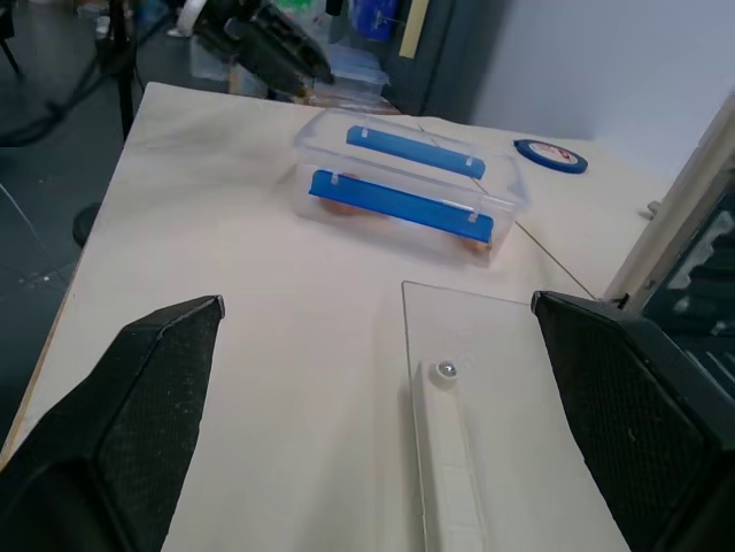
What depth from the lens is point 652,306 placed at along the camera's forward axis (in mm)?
291

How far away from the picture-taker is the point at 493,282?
37.5cm

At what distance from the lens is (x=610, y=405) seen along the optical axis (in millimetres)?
73

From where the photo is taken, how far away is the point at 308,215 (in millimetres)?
405

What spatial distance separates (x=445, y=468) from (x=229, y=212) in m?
0.278

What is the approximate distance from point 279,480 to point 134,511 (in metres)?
0.153

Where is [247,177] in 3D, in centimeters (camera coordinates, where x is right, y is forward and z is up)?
(-11.0, 44.0, 9.2)

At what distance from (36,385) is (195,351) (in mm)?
175

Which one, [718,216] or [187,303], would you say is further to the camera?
[718,216]

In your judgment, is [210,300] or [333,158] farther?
[333,158]

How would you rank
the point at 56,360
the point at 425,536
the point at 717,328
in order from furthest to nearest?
the point at 717,328, the point at 56,360, the point at 425,536

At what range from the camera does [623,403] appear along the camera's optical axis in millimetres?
69

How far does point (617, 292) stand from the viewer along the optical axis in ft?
0.972

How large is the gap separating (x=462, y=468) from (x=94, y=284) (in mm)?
242

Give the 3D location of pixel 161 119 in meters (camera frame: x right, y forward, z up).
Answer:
(-0.233, 0.525, 0.179)

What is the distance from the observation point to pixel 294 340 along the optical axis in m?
0.275

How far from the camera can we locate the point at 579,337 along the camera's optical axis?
83 millimetres

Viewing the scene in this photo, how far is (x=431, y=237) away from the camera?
41.7 cm

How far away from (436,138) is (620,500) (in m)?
0.433

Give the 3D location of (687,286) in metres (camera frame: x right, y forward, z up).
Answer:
(0.204, 0.282, -0.009)

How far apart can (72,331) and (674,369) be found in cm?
27.8

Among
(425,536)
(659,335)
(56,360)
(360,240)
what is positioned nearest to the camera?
(659,335)

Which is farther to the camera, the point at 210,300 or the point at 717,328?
the point at 717,328
